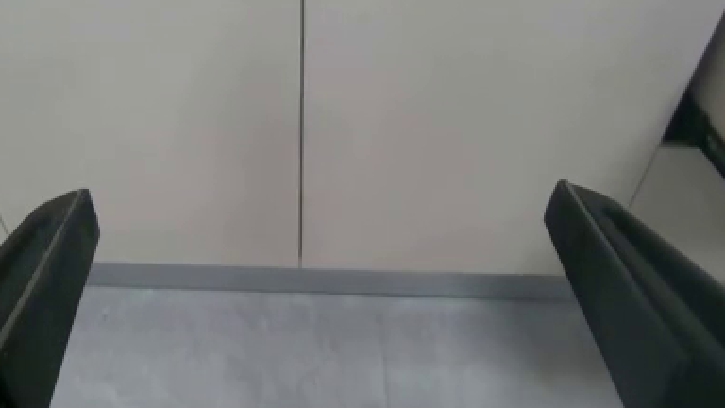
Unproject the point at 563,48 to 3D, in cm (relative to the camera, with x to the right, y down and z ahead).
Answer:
(20.9, -16.4, 68.9)

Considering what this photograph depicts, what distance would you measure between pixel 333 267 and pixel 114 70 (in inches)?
16.20

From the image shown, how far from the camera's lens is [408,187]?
80.8 centimetres

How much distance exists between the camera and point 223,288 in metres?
1.001

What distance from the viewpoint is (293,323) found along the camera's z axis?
3.174ft

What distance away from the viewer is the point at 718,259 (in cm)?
92.5

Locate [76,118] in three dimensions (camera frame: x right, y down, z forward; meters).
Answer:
(-0.338, -0.103, 0.696)

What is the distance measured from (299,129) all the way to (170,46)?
6.88 inches

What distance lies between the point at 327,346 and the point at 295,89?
0.425 m

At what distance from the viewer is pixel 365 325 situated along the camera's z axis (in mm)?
977

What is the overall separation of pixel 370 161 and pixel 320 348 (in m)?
0.326

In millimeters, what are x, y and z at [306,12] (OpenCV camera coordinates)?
(-58, -195, 635)

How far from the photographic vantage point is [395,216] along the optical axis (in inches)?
33.13

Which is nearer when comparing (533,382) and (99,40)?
(99,40)

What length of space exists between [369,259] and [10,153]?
1.645ft

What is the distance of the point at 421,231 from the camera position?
0.865 meters

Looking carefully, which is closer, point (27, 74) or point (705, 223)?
point (27, 74)

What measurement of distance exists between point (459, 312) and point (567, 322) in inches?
6.62

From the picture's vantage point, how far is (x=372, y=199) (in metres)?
0.817

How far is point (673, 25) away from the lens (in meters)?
0.682
